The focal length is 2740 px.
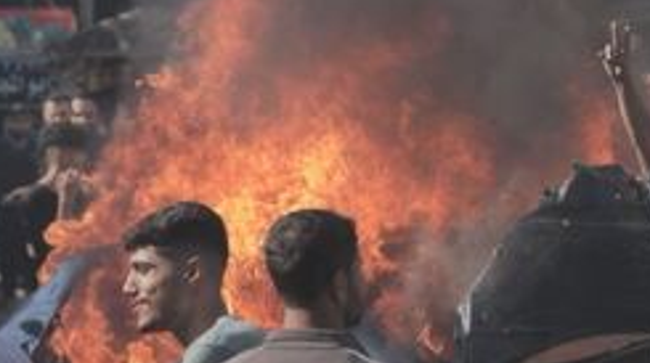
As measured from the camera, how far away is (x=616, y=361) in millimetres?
8945

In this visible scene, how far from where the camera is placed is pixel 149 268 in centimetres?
562

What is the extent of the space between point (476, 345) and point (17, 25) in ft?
53.9

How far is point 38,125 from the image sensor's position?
65.8 feet

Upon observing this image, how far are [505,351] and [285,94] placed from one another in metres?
3.23

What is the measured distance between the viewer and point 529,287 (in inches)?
353

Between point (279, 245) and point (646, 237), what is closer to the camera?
point (279, 245)

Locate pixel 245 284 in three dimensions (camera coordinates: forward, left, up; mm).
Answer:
(9624, 280, -364)

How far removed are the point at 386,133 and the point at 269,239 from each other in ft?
20.1

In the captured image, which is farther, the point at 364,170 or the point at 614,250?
the point at 364,170

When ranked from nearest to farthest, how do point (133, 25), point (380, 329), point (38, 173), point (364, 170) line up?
point (380, 329) < point (364, 170) < point (133, 25) < point (38, 173)

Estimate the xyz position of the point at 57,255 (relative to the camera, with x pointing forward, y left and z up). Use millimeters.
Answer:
(10302, 1006, -279)

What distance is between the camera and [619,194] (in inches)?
369

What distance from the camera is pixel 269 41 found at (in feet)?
39.3

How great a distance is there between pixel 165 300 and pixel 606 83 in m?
6.76

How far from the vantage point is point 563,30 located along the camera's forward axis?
491 inches

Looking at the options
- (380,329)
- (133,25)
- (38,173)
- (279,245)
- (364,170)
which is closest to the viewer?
(279,245)

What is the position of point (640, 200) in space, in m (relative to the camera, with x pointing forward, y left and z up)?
(9.37, -1.08, -0.06)

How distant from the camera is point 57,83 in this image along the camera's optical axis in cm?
2172

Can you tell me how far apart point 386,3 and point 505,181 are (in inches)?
50.2

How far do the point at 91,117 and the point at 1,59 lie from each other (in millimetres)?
6424

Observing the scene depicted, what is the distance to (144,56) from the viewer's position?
46.0 feet

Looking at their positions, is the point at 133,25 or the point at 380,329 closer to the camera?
the point at 380,329
